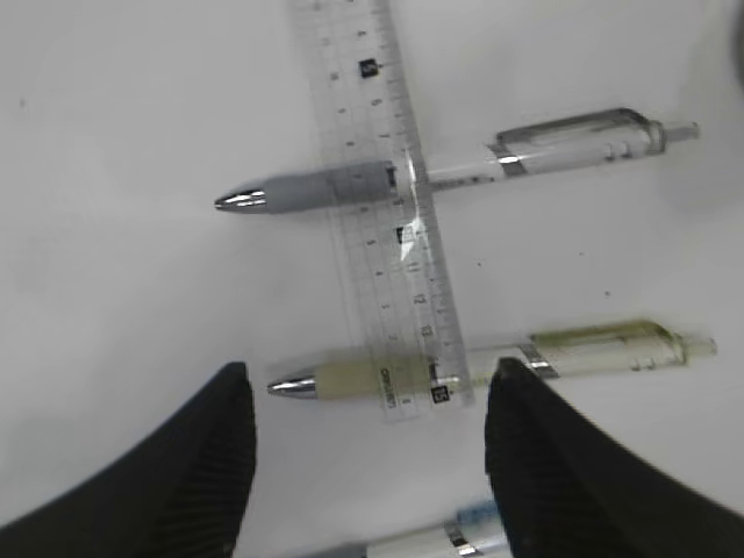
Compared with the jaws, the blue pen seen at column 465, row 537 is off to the right.
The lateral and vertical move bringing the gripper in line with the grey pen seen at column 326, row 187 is 0.012 m to the left and 0.020 m up.
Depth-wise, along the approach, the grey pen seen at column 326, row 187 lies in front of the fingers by 0.070 m.
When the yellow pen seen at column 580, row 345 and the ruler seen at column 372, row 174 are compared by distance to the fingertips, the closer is the ruler.
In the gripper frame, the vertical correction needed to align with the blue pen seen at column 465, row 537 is 0.101 m down.
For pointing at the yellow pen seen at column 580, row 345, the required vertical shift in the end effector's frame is down.
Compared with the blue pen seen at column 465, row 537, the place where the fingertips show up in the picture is higher.
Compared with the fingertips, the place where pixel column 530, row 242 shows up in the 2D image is higher.
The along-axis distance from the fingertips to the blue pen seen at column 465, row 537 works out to 0.043 m.
